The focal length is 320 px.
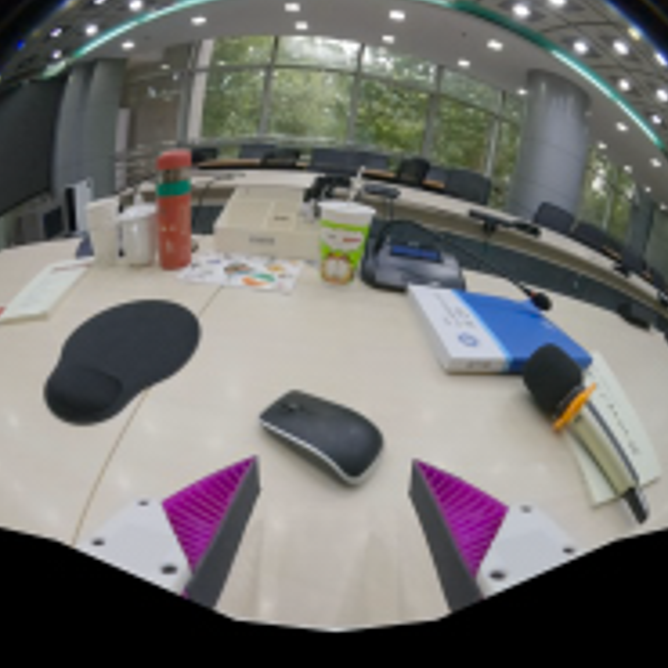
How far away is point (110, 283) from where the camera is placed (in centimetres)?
46.6

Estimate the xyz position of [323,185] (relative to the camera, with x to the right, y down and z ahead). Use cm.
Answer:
(-2.3, -30.6, 60.3)

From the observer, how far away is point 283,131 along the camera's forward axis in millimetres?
4204

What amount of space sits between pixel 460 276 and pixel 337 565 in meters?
0.540

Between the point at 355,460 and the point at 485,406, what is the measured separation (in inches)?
7.35

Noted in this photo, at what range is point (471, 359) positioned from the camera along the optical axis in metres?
0.358

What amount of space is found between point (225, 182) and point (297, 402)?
168.7 cm

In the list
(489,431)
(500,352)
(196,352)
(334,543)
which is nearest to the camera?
(334,543)

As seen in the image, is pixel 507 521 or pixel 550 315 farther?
pixel 550 315

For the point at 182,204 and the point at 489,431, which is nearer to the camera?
the point at 489,431

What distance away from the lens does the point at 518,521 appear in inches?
3.25

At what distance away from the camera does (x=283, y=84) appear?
146.82 inches

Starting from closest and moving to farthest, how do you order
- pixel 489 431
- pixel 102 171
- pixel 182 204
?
pixel 489 431, pixel 182 204, pixel 102 171

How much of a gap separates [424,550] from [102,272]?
0.684 metres

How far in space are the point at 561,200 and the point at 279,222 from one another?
12.443ft

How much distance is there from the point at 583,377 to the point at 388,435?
0.244m

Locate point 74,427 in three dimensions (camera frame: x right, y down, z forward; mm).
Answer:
(-256, 89, 217)

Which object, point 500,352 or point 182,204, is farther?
point 182,204

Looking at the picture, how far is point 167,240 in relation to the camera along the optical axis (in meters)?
0.497

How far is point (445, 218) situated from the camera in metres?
1.537

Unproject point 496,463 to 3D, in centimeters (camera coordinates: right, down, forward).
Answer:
(15.8, 12.4, 25.8)

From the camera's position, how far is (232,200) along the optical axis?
2.099 feet

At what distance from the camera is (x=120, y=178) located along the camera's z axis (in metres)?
3.994
